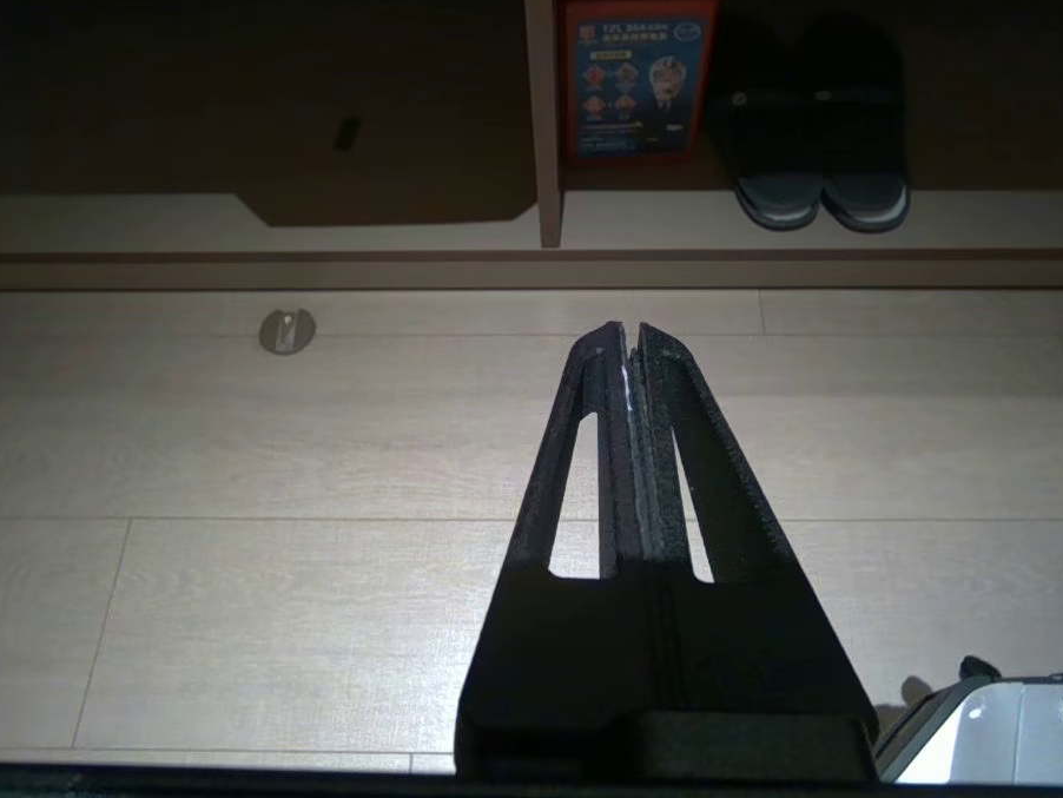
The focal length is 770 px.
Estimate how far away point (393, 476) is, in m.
0.732
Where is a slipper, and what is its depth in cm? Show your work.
Location: (849, 51)
Edge pixels: (808, 130), (904, 117)
Size in pixels = √((904 - 808)² + (130 - 117)²) = 97 px
Physical size ≈ 10.1 cm
Distance from the camera = focal length · physical size / size in pixels = 770 · 10.1 / 97 = 80.2 cm
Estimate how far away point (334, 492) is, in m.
0.726
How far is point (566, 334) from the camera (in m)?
0.782
